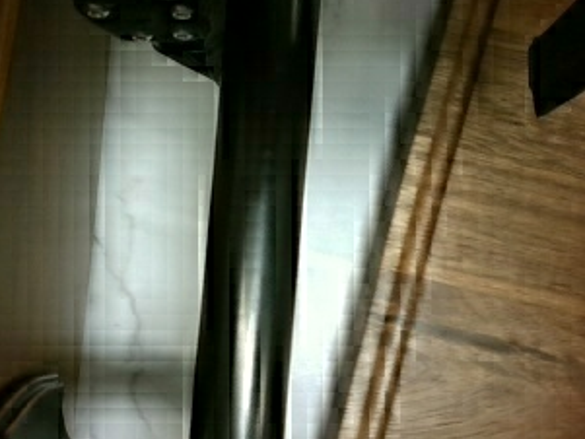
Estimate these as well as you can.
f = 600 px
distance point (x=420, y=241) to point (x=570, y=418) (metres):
0.076
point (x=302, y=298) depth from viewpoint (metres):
0.210
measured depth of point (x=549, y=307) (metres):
0.206
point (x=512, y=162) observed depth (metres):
0.207
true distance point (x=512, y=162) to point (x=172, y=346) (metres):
0.132
